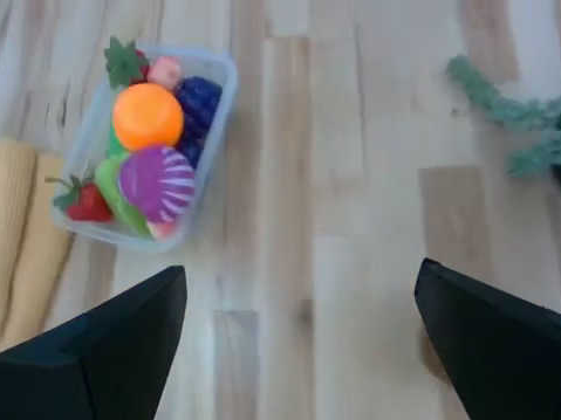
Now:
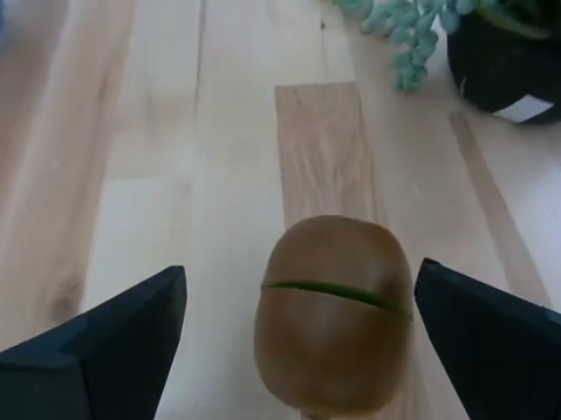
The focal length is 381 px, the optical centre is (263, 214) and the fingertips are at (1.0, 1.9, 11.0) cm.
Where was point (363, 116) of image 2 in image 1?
[481, 195]
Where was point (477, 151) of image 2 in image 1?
out of view
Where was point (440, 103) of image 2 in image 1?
[539, 184]
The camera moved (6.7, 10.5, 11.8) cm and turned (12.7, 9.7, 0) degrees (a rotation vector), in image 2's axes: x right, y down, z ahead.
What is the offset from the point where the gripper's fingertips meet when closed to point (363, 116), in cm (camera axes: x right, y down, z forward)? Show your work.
Match in image 1: (481, 195)
Lens distortion: small
With the camera's turn undone = (481, 195) rotated by (-12.7, -9.7, 0) degrees = (404, 279)
Shift in y = 279 - 116 = 163 px
Pixels from centre = 279 - 214 = 65 px
Depth = (focal length * move down - pixels from centre * move ahead) / shift = (381 * 10.5 - 65 * 11.8) / 163 = (4000.5 - 767) / 163 = 3233.5 / 163 = 19.8 cm
Right of the camera = (x - centre x) * depth / focal length = (363 - 263) * 19.8 / 381 = 5.2 cm
Down from the camera = (y - centre y) * depth / focal length = (116 - 214) * 19.8 / 381 = -5.1 cm
Offset = (right, down, depth) - fingertips = (5.2, -5.1, 19.8) - (1.0, 1.9, 11.0) = (4.2, -7.0, 8.8) cm
Would the fingertips close on that exact spot? no
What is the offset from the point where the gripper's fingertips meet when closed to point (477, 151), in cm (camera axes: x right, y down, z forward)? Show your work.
Match in image 1: out of view, so can't triangulate
Estimated depth ≈ 18.6 cm
Right of the camera = (x - centre x) * depth / focal length = (477 - 263) * 18.6 / 381 = 10.4 cm
Down from the camera = (y - centre y) * depth / focal length = (151 - 214) * 18.6 / 381 = -3.1 cm
Offset = (right, down, depth) - fingertips = (10.4, -3.1, 18.6) - (1.0, 1.9, 11.0) = (9.4, -5.0, 7.6) cm
Would the fingertips close on that exact spot? no
